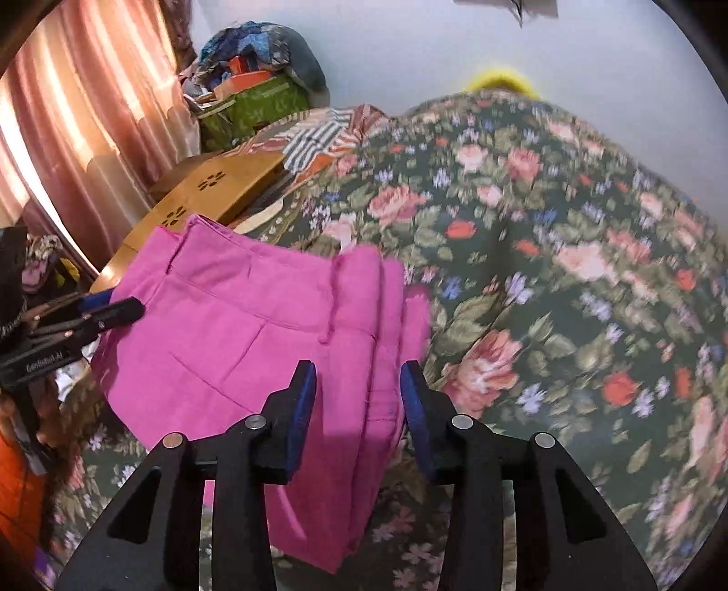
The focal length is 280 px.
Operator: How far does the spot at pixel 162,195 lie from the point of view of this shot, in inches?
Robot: 32.1
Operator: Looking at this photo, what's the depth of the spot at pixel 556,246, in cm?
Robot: 19.3
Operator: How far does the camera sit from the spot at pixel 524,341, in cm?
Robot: 13.2
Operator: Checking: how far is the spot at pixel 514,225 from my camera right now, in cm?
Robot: 21.6
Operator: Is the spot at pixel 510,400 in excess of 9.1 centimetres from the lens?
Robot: yes
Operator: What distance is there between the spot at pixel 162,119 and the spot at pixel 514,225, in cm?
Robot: 168.2
